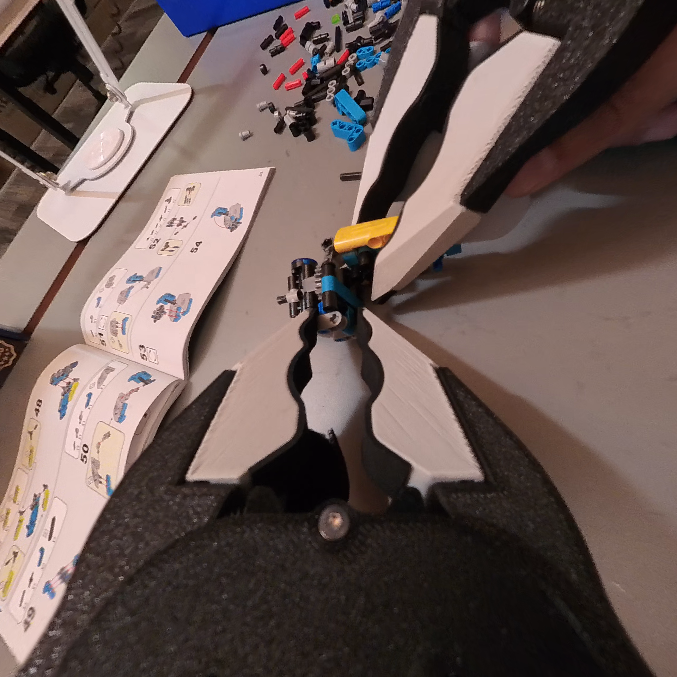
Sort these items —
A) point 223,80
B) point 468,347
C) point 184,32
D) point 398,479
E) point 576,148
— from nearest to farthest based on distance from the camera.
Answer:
1. point 398,479
2. point 576,148
3. point 468,347
4. point 223,80
5. point 184,32

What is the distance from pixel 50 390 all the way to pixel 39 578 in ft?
0.400

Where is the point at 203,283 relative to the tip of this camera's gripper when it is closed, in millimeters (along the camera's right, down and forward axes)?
(-99, -26, 56)

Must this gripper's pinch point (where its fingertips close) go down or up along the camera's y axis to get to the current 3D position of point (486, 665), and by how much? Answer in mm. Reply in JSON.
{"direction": "down", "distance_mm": 57}

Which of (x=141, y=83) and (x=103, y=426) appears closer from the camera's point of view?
(x=103, y=426)

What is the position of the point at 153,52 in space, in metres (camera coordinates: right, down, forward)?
(-0.271, -0.419, 0.416)

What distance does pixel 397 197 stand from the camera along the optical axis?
14.3 cm

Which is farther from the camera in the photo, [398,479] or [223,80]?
[223,80]

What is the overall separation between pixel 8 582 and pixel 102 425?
13.0cm

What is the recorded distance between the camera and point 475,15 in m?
0.098

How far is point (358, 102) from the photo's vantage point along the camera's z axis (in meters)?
0.218

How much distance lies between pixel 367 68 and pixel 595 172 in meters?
0.197

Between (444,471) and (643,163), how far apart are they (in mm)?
187

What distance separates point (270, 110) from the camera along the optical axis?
0.259 meters

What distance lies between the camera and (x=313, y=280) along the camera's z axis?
0.148 meters

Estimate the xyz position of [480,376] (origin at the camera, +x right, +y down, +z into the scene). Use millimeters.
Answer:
(68, 18, 136)

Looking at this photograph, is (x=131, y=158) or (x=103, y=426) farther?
(x=131, y=158)

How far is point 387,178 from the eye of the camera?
13.0 cm

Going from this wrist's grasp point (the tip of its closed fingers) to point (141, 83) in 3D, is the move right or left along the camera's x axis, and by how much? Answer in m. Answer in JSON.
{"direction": "left", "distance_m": 0.267}

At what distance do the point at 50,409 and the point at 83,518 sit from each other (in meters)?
0.083

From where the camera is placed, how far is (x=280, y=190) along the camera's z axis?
22.6 centimetres

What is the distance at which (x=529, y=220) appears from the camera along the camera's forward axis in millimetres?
151

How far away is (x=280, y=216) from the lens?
0.217m

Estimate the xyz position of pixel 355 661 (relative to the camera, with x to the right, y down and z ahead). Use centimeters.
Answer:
(0.2, 4.3, 3.8)

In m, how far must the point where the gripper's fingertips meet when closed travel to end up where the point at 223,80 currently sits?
0.343

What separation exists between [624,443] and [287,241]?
20.9cm

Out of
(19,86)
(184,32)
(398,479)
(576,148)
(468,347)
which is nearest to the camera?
(398,479)
